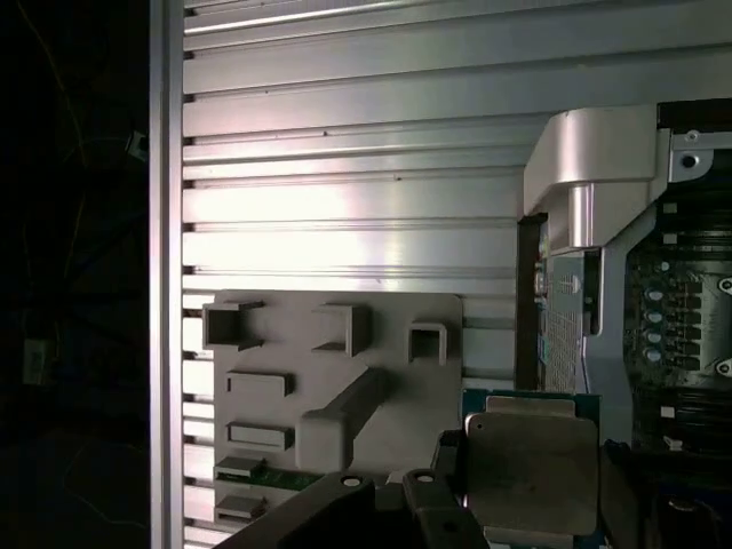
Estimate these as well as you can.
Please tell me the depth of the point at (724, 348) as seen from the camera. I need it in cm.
28.8 centimetres.
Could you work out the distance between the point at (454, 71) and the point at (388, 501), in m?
0.325 metres.
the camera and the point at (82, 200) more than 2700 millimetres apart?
No.
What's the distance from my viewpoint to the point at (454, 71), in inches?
13.7 inches.
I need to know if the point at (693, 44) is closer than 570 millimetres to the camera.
Yes.
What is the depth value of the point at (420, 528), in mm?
91 millimetres.
